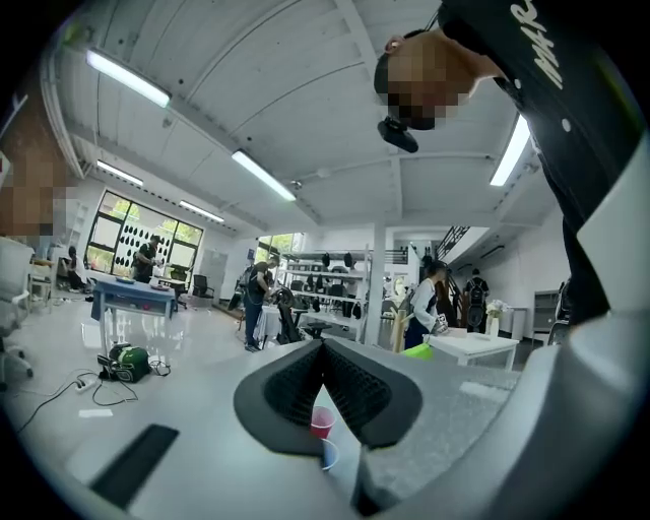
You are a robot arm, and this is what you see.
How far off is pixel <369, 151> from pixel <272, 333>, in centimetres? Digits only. 299.4
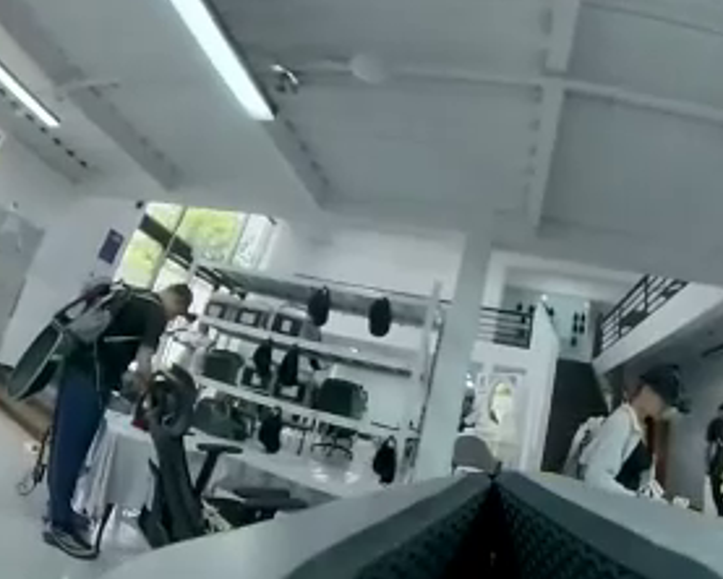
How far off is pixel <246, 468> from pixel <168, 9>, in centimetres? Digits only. 285.4
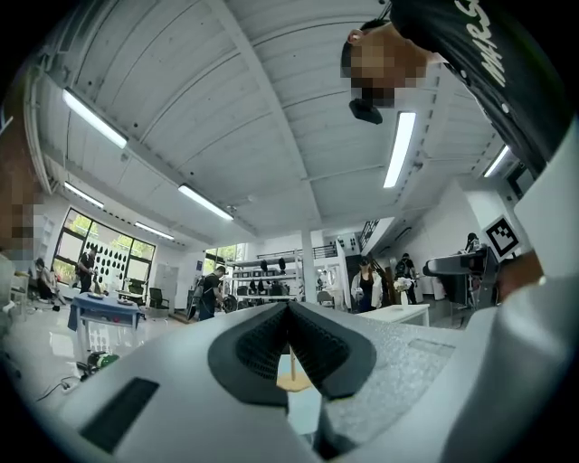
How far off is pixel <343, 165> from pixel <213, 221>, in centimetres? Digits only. 330.0
